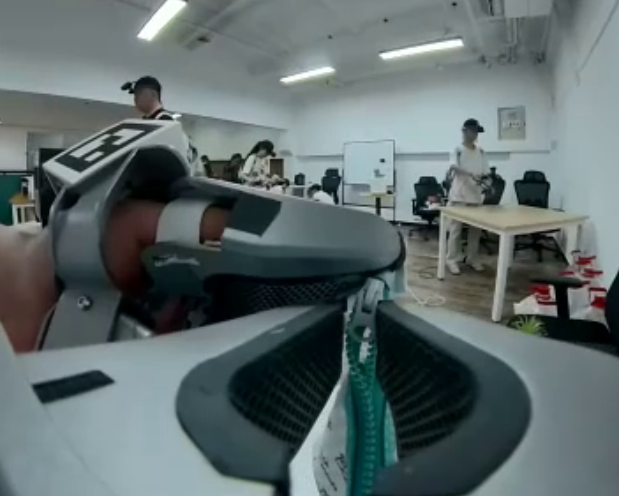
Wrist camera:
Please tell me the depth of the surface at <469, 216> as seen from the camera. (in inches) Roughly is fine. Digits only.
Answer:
81
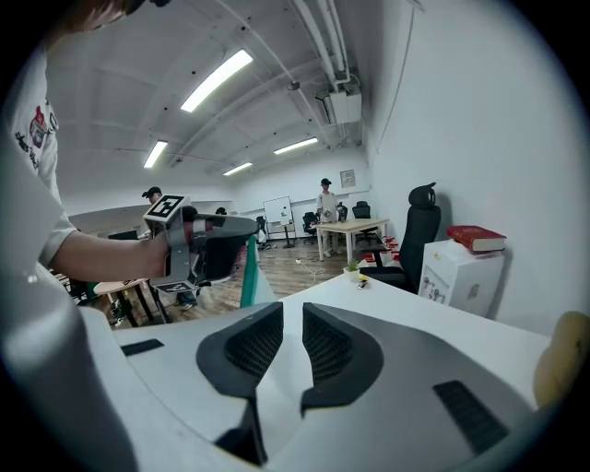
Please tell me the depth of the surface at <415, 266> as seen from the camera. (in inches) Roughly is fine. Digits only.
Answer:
31
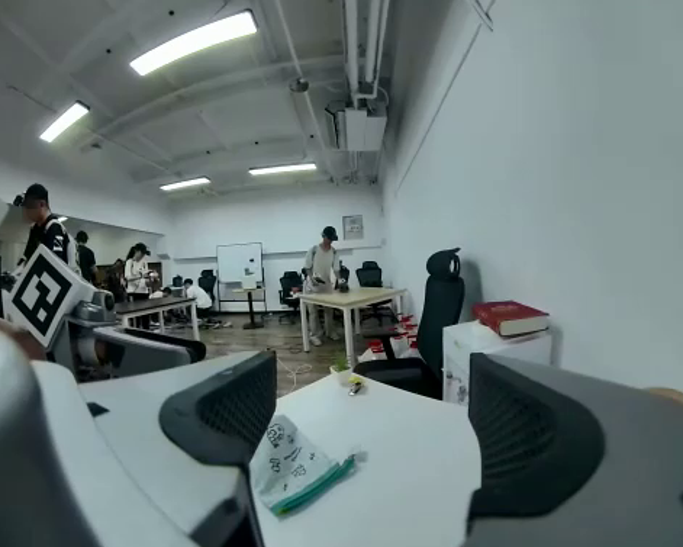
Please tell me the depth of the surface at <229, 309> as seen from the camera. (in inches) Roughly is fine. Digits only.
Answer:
209
